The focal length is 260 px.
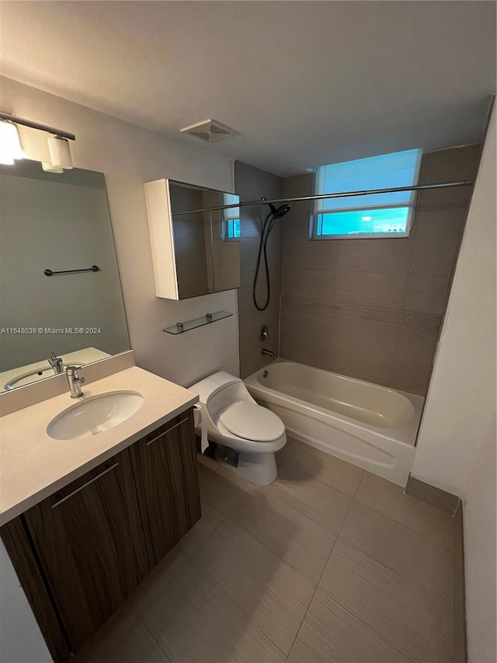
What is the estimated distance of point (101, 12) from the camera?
0.72 metres

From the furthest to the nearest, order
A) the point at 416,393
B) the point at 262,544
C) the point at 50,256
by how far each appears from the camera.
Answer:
the point at 416,393
the point at 262,544
the point at 50,256

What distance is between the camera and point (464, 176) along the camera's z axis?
1.82 metres

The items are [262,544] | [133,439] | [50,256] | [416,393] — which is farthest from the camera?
[416,393]

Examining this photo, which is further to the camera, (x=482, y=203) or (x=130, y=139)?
(x=130, y=139)

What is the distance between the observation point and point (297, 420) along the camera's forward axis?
2.25m

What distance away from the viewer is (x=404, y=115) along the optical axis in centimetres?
133

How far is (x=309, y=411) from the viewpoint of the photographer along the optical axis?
2.16 m

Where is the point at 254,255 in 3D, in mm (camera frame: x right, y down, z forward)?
(54, -706, 2420)

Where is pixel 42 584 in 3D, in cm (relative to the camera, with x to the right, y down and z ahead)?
(-69, 85, 88)

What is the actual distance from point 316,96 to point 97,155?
108 cm

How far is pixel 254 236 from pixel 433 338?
177cm

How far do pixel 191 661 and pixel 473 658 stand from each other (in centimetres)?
107

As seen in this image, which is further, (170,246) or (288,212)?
(288,212)

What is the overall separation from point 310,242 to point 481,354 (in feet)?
5.60

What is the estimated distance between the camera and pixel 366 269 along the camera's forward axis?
2.35 m

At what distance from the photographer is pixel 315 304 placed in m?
2.71

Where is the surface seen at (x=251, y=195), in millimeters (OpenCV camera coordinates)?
(30, -1183, 2270)

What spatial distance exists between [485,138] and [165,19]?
4.55 ft

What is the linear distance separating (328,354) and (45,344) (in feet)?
7.82

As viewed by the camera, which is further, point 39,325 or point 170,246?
point 170,246

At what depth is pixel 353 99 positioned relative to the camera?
3.86 ft

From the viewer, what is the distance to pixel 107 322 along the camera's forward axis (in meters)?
1.50
